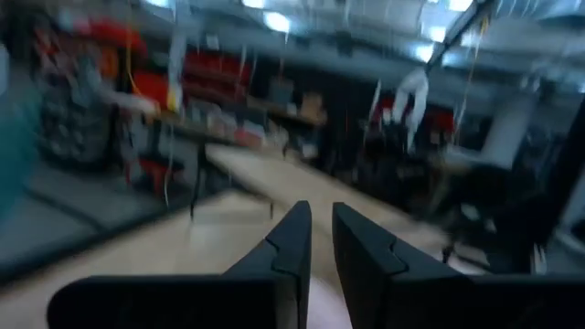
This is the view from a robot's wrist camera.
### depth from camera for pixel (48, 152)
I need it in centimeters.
Looks like 277.9 centimeters.

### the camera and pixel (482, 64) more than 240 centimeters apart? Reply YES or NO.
YES

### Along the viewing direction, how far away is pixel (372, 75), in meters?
Looks like 4.791 meters.

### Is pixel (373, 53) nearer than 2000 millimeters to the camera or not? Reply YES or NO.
NO

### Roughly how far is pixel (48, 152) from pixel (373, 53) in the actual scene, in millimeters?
Straight line: 4461 millimeters.

